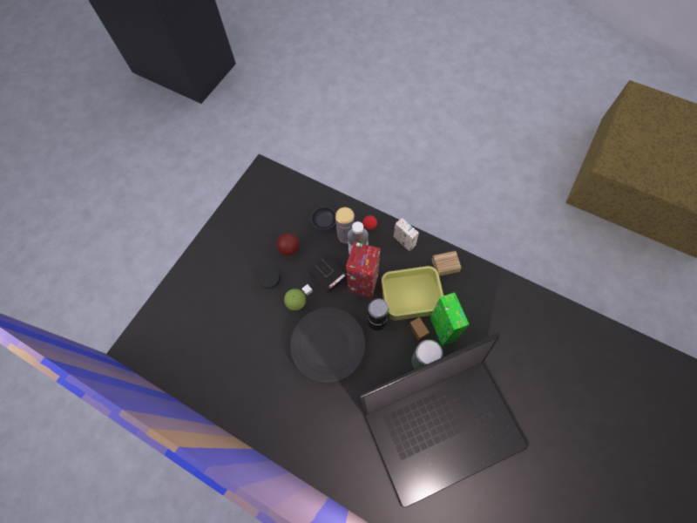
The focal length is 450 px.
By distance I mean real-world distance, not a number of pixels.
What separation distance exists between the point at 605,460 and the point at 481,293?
0.51m

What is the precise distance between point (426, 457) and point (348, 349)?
1.090 ft

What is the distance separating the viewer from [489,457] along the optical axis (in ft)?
3.62

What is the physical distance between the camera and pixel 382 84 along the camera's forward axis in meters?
2.56

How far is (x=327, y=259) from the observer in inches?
51.55

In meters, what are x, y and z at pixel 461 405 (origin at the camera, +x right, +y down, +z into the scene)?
(0.292, 0.374, 1.154)

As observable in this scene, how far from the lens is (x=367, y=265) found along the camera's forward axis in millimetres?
1113

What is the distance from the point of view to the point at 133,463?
180.6 centimetres

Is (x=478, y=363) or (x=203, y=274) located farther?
(x=203, y=274)

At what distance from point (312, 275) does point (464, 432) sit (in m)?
0.59

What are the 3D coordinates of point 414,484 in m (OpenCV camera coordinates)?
(0.160, 0.543, 1.086)

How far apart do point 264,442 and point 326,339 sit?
0.31 meters

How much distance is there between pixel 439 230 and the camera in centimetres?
217.8

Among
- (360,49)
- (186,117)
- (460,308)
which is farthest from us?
(360,49)

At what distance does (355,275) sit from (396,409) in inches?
14.26

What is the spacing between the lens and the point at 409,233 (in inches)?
49.96

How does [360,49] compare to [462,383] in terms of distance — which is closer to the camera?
[462,383]

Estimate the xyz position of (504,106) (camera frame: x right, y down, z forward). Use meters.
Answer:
(0.861, -0.856, 2.465)

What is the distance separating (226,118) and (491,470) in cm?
217.9

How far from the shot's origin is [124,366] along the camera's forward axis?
1219mm

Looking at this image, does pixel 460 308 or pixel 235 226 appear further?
pixel 235 226

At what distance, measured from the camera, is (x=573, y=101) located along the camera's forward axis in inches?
97.06

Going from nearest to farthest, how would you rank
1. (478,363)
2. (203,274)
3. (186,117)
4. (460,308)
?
(460,308) → (478,363) → (203,274) → (186,117)
